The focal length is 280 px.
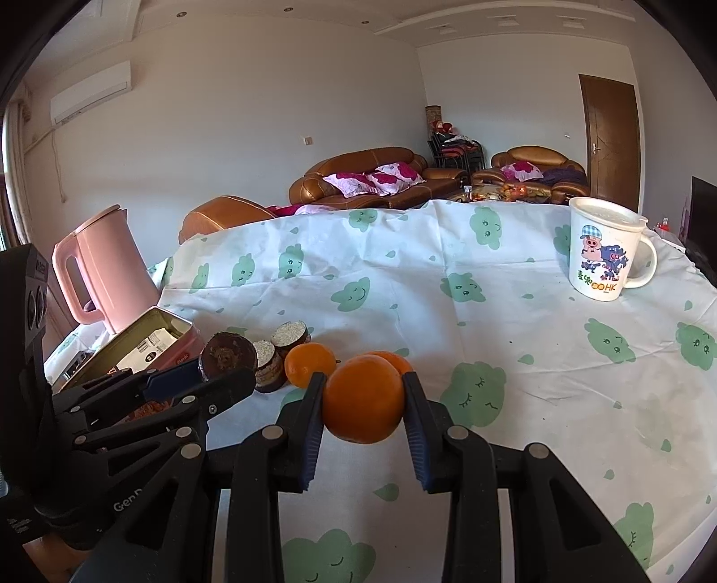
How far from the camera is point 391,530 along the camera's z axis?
0.357ft

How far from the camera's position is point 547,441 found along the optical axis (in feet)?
0.416

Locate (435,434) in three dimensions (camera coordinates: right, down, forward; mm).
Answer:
(22, 37, 73)

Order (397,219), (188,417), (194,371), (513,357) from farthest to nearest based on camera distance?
(397,219) → (513,357) → (194,371) → (188,417)

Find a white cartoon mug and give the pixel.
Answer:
(600, 251)

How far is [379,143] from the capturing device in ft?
10.453

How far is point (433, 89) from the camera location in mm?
3377

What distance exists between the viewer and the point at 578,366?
16.6 cm

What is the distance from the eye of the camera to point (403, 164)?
9.590ft

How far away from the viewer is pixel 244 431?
177 millimetres

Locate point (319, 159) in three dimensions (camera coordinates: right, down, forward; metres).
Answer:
(-0.467, -1.661, 2.715)

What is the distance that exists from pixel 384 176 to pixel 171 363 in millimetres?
2845

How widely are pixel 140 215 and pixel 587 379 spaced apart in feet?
8.721

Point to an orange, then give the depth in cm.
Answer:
(363,403), 9.5 cm

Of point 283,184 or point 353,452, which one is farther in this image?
point 283,184

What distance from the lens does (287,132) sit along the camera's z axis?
235.1 centimetres

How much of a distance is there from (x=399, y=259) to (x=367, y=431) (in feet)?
0.954

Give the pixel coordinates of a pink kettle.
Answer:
[103, 269]

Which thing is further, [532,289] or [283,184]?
[283,184]

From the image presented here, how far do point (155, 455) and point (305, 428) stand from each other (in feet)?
0.174
